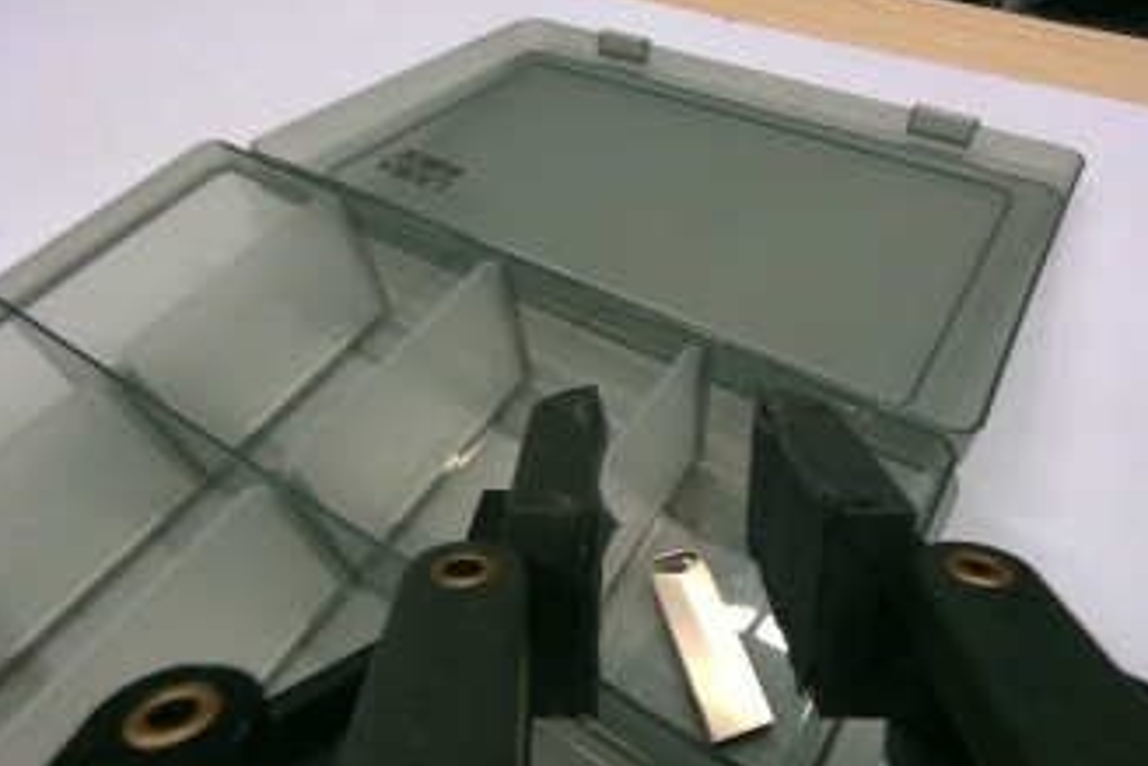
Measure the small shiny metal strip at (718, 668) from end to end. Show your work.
Physical span: about 3.6 cm
Edges: (675, 555), (743, 731)
Apparent span = sqrt((743 - 675)^2 + (731 - 555)^2) = 189 px
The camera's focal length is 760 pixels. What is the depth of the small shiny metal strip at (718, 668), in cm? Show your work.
Distance = focal length * physical span / apparent span = 760 * 3.6 / 189 = 14.5 cm
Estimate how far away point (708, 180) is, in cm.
23.6
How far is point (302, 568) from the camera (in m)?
0.144
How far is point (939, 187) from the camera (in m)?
0.226
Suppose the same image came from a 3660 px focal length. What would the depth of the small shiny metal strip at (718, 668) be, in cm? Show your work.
Distance = focal length * physical span / apparent span = 3660 * 3.6 / 189 = 69.7 cm
